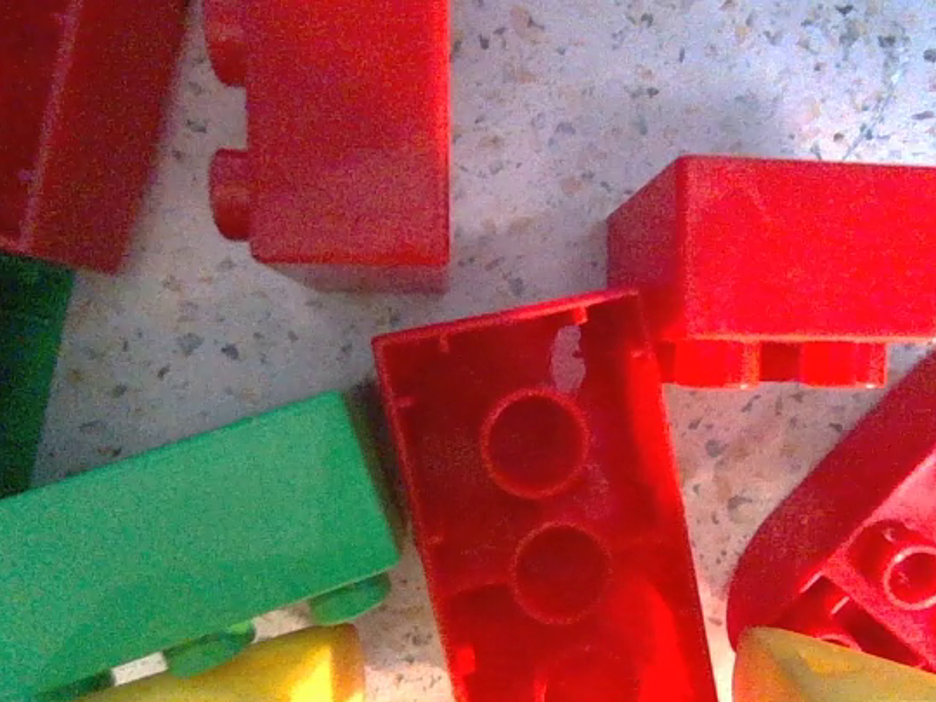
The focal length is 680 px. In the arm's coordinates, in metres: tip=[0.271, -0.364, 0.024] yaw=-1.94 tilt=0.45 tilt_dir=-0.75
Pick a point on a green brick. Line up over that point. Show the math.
Green brick: pixel (174, 546)
Going straight down, the gripper lands at: (546, 662)
Offset right in the picture ≈ -0.041 m
Offset up in the picture ≈ 0.023 m
Picture right, in the arm's axes = (cos(yaw), sin(yaw)) = (cos(-1.94), sin(-1.94)) = (-0.361, -0.933)
Picture up, in the arm's axes = (-sin(yaw), cos(yaw)) = (0.933, -0.361)
Move = offset right * picture right + offset up * picture up = -0.041 * (-0.361, -0.933) + 0.023 * (0.933, -0.361) = (0.036, 0.030) m
New position = tip + move = (0.271, -0.364) + (0.036, 0.030) = (0.307, -0.334) m
Length of the move = sqrt(0.036^2 + 0.030^2) = 0.047 m
Lined up before moving (within 0.02 m)? 0.047 >= 0.02, so no
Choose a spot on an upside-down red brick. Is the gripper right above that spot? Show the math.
Upside-down red brick: pixel (555, 555)
Going straight down, the gripper lands at: (546, 662)
Offset right in the picture ≈ -0.001 m
Offset up in the picture ≈ 0.018 m
Picture right, in the arm's axes = (cos(yaw), sin(yaw)) = (cos(-1.94), sin(-1.94)) = (-0.361, -0.933)
Picture up, in the arm's axes = (-sin(yaw), cos(yaw)) = (0.933, -0.361)
Move = offset right * picture right + offset up * picture up = -0.001 * (-0.361, -0.933) + 0.018 * (0.933, -0.361) = (0.017, -0.006) m
New position = tip + move = (0.271, -0.364) + (0.017, -0.006) = (0.288, -0.370) m
Length of the move = sqrt(0.017^2 + (-0.006)^2) = 0.018 m
Lined up (within 0.02 m)? 0.018 < 0.02, so yes
